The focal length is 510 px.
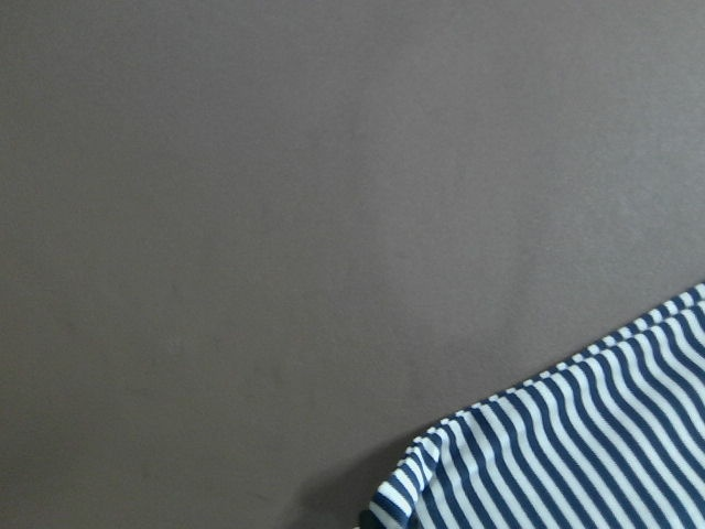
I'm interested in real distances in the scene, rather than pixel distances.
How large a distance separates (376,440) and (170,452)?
0.215ft

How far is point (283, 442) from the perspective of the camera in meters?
0.164

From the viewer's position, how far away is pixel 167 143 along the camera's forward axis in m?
0.173

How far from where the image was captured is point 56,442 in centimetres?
16.1

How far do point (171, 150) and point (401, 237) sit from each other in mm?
83

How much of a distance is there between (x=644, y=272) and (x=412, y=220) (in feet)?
0.265

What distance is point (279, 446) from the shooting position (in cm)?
16.4

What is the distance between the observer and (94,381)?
0.538 feet

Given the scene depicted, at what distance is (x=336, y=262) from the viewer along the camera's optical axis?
0.171 metres

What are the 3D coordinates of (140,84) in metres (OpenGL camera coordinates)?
(-0.073, 0.063, -0.175)

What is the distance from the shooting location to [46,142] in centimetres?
17.2

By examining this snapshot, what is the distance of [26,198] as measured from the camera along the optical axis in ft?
0.557

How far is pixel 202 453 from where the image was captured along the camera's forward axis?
163 millimetres

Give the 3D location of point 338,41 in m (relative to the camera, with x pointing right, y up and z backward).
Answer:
(-0.005, 0.079, -0.179)

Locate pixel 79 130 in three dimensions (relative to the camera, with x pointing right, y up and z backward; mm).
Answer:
(-92, 46, -173)

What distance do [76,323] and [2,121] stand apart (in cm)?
7.4

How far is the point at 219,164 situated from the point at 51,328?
7.6 cm

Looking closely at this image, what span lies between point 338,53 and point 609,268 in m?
0.119
